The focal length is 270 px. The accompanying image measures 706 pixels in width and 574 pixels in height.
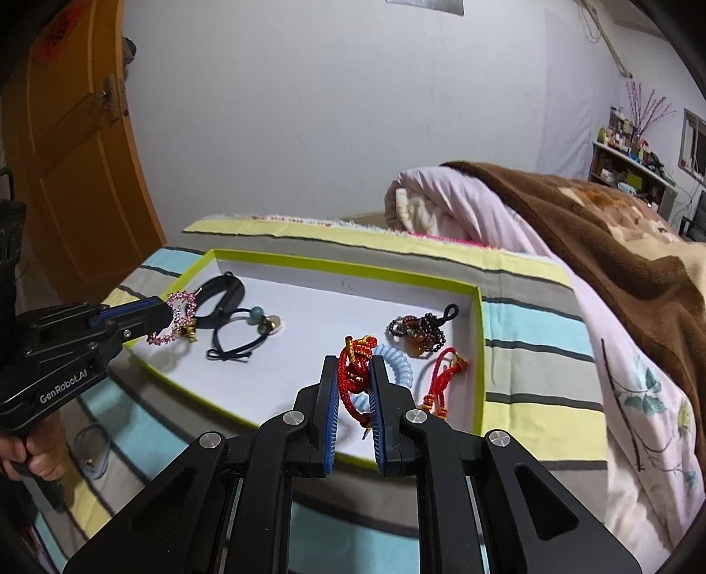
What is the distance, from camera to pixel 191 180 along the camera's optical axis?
3.331ft

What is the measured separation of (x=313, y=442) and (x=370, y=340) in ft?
0.218

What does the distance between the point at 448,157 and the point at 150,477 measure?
1.491 metres

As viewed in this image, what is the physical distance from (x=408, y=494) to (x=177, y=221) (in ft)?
4.716

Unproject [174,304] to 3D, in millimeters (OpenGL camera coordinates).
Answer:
(-124, -5, -162)

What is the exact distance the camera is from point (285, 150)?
3.418 ft

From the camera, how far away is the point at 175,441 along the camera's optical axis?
14.8cm

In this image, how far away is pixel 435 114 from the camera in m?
1.023

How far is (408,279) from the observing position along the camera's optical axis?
22.8cm

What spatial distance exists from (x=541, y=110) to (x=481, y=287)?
164.0 centimetres

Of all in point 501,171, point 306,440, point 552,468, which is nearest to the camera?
point 306,440

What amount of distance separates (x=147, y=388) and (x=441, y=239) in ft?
1.163

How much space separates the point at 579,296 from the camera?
0.278m

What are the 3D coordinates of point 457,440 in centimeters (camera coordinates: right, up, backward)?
(3.1, -4.3, -6.8)

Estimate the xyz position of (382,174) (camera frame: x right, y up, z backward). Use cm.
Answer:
(14.9, 58.3, -120.2)

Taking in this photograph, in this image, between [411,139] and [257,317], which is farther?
[411,139]

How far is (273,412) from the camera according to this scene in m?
0.170

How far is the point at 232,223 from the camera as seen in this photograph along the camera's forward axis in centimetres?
39.3

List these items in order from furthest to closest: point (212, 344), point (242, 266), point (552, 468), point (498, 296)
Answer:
point (242, 266) → point (498, 296) → point (212, 344) → point (552, 468)

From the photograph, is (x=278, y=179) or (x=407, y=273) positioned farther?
(x=278, y=179)

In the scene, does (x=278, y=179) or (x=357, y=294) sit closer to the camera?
(x=357, y=294)

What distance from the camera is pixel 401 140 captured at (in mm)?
1098

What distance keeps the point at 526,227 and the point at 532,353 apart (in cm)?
29.8
